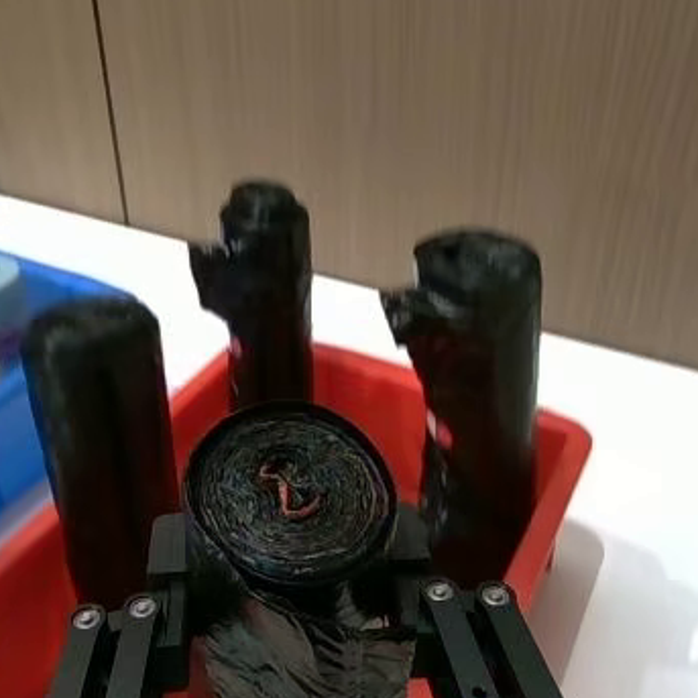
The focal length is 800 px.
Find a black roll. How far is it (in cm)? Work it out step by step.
Position in the image: (289, 580)
Opposite edges: (190, 561), (387, 549)
Size in pixels = √((387 − 190)² + (561 − 549)²) = 197 px
Real size ≈ 3.4 cm
Depth = focal length × real size / size in pixels = 800 × 3.4 / 197 = 13.8 cm
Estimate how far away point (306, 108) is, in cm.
56.9
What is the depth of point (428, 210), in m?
0.554
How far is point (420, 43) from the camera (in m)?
0.503
